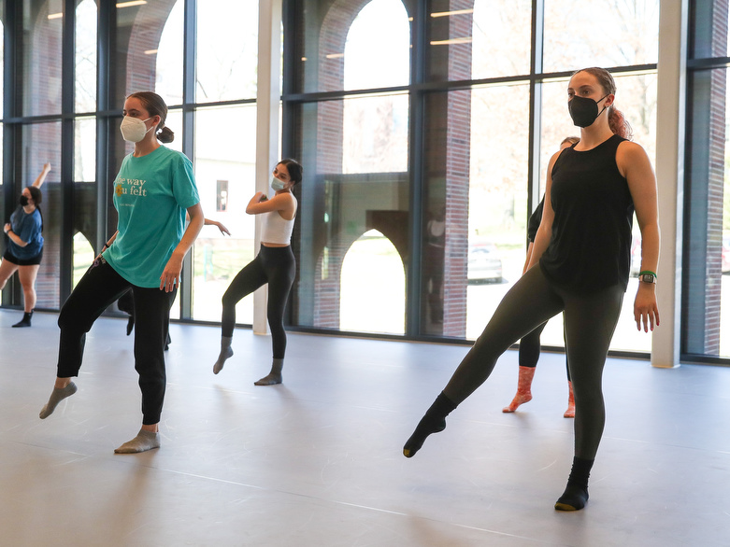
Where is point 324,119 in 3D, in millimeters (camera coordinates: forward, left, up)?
(7953, 409, 1582)

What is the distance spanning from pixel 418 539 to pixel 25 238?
6691 millimetres

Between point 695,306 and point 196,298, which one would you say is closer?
point 695,306

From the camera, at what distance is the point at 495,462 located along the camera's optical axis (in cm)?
306

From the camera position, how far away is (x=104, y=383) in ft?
15.4

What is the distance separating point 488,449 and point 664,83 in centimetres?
388

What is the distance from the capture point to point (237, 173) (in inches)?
333

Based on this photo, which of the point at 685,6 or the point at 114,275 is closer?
the point at 114,275

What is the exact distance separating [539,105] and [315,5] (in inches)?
107

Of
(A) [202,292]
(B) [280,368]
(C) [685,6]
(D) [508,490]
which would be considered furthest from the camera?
(A) [202,292]

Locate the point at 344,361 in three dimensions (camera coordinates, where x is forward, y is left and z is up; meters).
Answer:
(5.88, 0.15, -0.67)

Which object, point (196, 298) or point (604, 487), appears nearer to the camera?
point (604, 487)

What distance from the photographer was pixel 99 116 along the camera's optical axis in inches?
370

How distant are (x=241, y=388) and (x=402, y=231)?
3.26 metres

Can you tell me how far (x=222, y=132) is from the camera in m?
8.58

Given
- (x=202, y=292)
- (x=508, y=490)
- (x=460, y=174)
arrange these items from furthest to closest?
(x=202, y=292) → (x=460, y=174) → (x=508, y=490)

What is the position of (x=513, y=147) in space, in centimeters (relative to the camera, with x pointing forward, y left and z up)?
(692, -134, 114)

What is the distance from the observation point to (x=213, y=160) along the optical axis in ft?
28.5

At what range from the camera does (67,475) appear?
2.82m

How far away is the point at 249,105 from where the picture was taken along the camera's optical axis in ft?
27.5

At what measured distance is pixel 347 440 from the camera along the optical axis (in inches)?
134

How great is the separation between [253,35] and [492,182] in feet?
10.7

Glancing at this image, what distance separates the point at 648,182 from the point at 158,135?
6.77 feet
